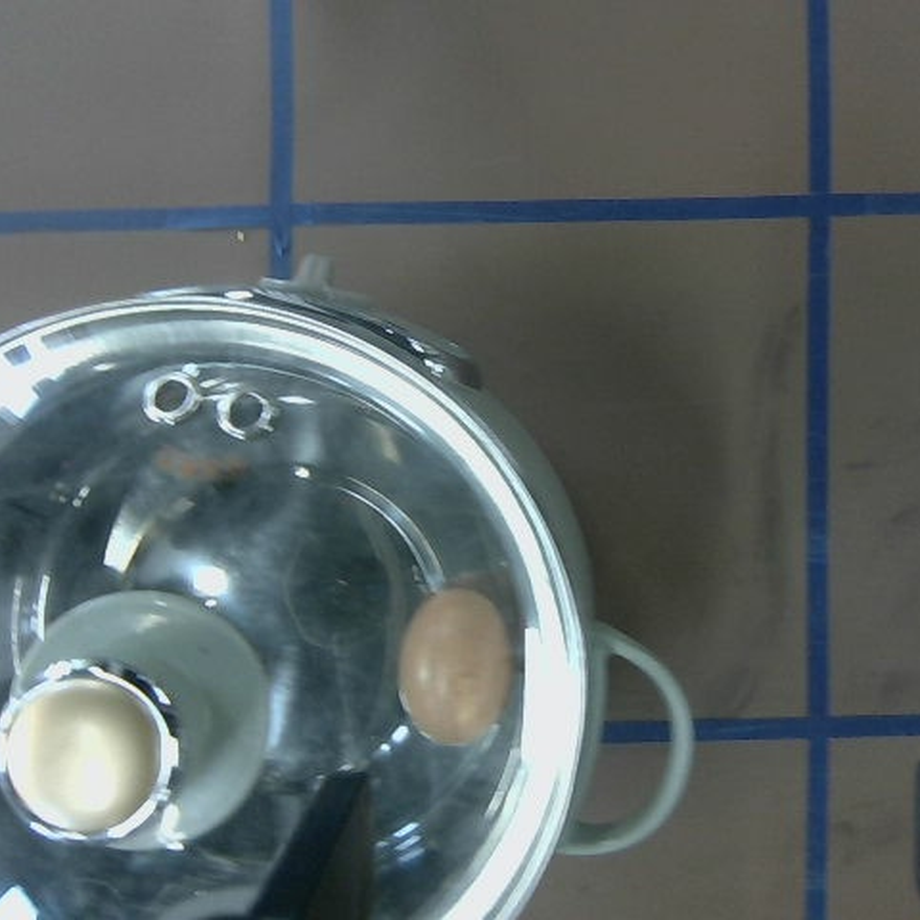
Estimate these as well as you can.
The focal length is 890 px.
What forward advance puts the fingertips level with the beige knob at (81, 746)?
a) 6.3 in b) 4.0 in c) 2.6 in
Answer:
c)
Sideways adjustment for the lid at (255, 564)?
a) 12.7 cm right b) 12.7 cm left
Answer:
b)
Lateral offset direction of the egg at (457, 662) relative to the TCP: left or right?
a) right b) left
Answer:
b)
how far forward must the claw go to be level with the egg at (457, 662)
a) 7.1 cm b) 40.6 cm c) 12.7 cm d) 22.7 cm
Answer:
c)
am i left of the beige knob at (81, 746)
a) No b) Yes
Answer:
a)
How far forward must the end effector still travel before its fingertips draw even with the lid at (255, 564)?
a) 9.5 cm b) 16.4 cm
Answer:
b)
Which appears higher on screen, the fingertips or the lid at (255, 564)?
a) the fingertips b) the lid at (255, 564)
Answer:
b)
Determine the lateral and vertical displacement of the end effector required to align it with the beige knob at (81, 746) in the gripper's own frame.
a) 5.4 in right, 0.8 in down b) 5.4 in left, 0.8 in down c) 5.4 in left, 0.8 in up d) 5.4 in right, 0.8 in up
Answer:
b)
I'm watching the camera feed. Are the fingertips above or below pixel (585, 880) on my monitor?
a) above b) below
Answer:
a)
